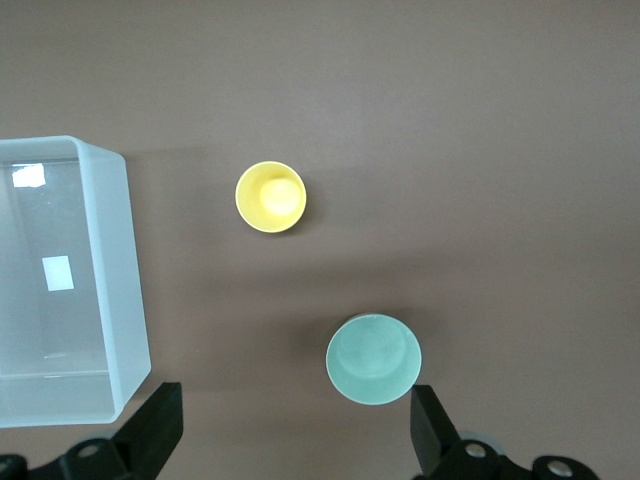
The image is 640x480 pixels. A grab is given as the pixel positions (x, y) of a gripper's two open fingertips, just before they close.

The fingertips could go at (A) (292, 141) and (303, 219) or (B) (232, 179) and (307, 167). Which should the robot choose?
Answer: B

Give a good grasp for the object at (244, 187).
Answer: [[265, 158], [282, 235]]

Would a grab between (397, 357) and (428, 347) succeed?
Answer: Yes

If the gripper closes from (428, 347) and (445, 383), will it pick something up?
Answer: No

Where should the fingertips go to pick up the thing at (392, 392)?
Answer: [[372, 370], [388, 405]]

